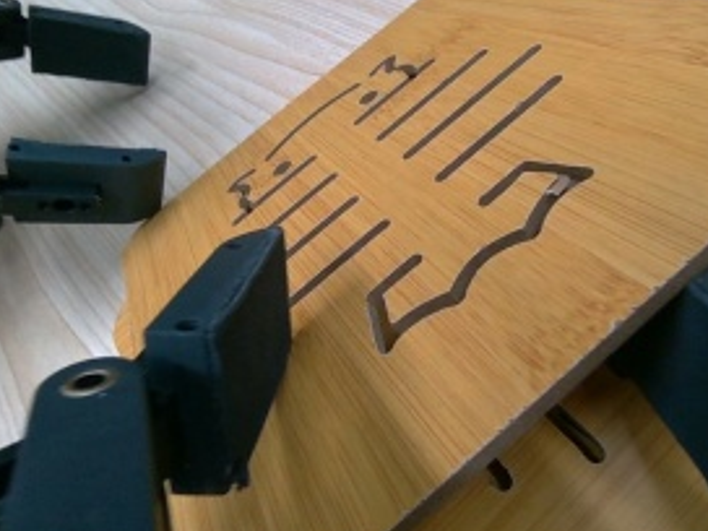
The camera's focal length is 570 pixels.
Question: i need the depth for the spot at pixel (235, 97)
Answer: Roughly 20.9 cm from the viewpoint.

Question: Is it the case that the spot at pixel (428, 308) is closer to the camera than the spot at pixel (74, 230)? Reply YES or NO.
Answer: YES

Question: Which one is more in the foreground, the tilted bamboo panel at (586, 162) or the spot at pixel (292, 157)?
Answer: I'd say the tilted bamboo panel at (586, 162).

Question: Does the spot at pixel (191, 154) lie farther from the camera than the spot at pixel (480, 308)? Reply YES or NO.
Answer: YES

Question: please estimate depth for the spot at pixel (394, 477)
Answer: Somewhere near 7.7 cm.

